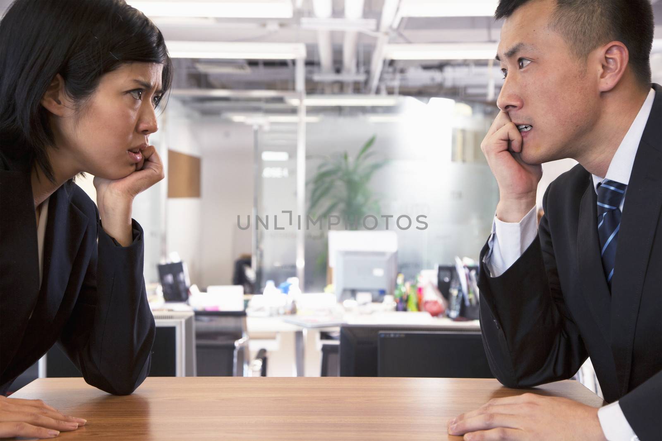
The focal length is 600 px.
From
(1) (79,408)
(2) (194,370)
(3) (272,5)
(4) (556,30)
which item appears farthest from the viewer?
(3) (272,5)

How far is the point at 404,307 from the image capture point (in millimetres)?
4562

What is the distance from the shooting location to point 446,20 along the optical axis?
286 inches

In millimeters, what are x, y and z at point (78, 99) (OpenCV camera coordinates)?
(-562, -269, 1331)

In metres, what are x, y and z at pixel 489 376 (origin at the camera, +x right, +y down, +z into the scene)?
(0.52, 0.52, 1.97)

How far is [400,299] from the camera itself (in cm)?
457

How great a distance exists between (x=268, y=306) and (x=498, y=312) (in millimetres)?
3161

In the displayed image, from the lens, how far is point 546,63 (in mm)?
1398

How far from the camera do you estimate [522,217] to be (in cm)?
148

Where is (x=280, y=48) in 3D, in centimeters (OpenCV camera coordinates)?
(-49, -167, 580)

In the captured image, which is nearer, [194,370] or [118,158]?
[118,158]

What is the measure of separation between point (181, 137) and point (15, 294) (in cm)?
896

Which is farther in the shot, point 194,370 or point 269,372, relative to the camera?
point 269,372

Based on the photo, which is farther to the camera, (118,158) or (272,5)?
(272,5)

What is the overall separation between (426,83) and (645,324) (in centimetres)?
702

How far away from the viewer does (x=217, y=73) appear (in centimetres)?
796

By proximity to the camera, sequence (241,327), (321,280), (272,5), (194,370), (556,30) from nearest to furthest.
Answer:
(556,30) → (194,370) → (241,327) → (272,5) → (321,280)

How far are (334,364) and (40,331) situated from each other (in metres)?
2.41

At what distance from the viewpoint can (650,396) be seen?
991 mm

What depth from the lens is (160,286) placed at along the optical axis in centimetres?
550

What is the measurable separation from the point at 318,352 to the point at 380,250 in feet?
2.90

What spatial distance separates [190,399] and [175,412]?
0.07 metres

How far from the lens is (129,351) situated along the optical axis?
4.40 ft
